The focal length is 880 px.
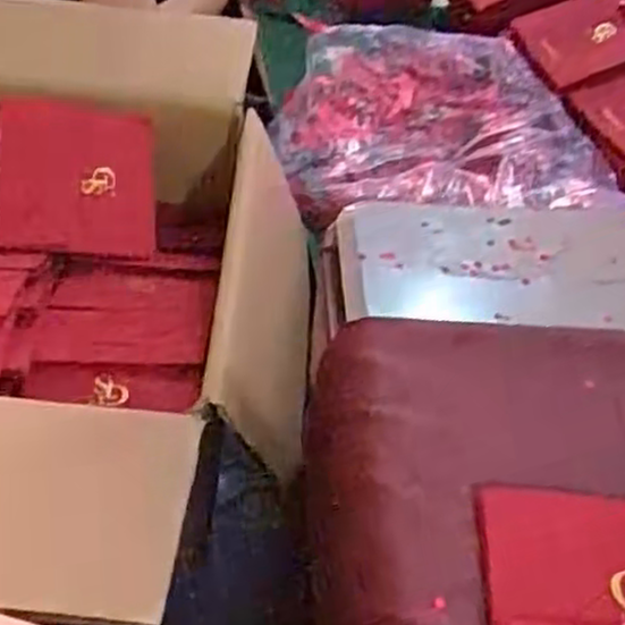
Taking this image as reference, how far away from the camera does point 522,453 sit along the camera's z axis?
1.460ft

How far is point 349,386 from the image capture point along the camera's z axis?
1.548 ft

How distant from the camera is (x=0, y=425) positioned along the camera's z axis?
58.2 cm

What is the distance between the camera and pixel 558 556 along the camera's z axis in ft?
1.326

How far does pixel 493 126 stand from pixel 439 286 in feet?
1.755

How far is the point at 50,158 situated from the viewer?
802 mm

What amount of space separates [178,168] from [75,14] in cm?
25.4

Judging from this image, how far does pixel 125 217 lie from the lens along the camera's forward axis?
81.0 centimetres

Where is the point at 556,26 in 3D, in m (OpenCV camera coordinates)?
(0.288, -0.338, 1.066)

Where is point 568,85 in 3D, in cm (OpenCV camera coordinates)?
(29.0, -25.7, 101.8)

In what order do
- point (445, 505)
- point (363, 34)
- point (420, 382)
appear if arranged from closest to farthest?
1. point (445, 505)
2. point (420, 382)
3. point (363, 34)

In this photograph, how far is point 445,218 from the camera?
571 mm

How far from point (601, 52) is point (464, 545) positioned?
0.803 meters

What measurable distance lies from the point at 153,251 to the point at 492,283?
0.372 m

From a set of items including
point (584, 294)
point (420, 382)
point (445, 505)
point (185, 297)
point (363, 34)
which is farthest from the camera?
point (363, 34)

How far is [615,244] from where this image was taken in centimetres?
57.4

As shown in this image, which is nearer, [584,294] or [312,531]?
[312,531]

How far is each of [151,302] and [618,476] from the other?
42.6cm

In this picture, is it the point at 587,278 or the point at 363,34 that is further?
the point at 363,34

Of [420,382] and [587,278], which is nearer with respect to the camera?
[420,382]

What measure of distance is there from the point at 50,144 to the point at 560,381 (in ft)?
1.747

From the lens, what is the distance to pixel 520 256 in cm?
55.9

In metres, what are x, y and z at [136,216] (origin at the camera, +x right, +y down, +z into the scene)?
(-0.162, -0.089, 0.814)
